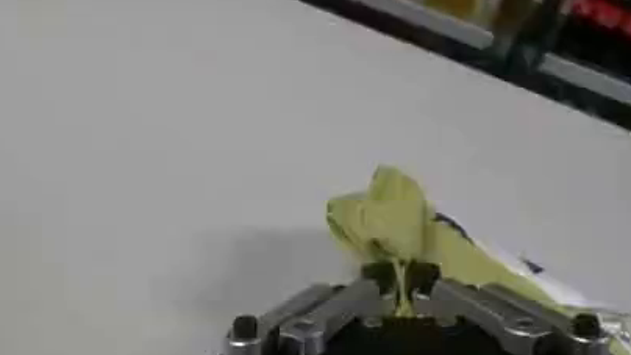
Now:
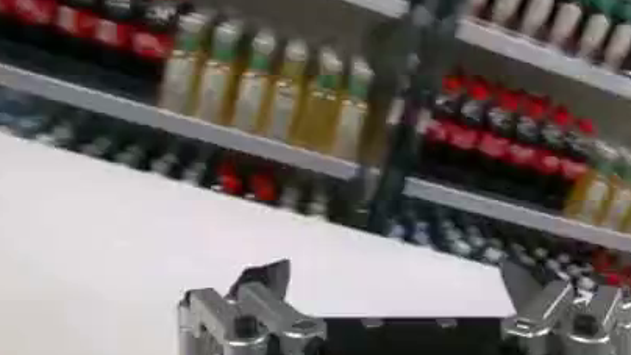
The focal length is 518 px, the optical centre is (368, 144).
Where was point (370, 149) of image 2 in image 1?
[509, 19]
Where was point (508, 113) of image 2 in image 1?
out of view
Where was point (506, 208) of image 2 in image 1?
out of view
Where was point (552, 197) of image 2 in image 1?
out of view
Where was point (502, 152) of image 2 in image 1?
out of view
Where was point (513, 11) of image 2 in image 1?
out of view
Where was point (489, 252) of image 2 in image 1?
hidden
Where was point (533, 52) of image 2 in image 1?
out of view
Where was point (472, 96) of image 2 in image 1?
out of view
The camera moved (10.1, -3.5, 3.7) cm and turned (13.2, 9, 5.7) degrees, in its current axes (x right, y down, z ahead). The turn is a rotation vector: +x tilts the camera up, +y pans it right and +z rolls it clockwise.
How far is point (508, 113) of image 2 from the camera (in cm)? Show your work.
Match in image 1: out of view, so can't triangulate
Depth: about 118.3 cm
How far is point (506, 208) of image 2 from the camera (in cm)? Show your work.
Match in image 1: out of view, so can't triangulate
Depth: about 118.2 cm
